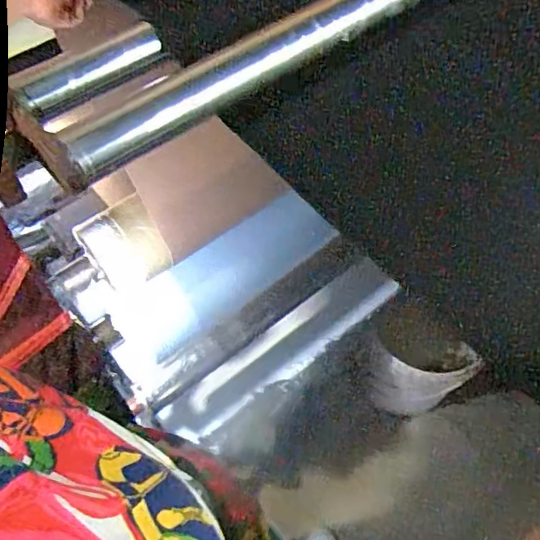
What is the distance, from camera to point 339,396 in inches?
44.16

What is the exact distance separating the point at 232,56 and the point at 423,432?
1.194 m

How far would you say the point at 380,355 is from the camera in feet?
3.971

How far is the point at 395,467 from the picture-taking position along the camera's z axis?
1.410m

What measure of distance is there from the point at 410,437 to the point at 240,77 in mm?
1188

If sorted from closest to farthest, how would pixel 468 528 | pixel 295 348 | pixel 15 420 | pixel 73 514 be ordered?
pixel 73 514 → pixel 15 420 → pixel 295 348 → pixel 468 528

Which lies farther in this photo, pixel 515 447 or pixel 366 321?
pixel 515 447

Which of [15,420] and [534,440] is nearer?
[15,420]

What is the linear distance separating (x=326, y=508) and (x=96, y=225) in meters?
0.985

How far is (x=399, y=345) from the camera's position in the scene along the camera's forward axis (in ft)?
3.870

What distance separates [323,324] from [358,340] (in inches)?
3.39

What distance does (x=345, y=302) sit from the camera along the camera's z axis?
1.107 metres

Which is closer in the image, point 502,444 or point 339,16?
point 339,16

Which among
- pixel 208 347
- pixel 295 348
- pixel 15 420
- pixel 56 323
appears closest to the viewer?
pixel 15 420

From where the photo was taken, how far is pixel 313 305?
1.111 m

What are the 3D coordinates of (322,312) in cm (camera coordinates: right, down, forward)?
(10.8, 8.8, 110.9)

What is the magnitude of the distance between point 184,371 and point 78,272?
227mm

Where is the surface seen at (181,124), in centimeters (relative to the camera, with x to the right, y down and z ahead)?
(-7.9, -12.9, 48.2)

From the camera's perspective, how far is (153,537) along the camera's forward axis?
0.879ft

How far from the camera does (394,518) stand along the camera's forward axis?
4.451 feet

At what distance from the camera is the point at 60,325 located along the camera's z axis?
52.4 centimetres

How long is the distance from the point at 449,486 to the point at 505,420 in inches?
8.36

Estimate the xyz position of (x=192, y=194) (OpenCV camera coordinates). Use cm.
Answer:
(-13.6, -13.3, 95.7)
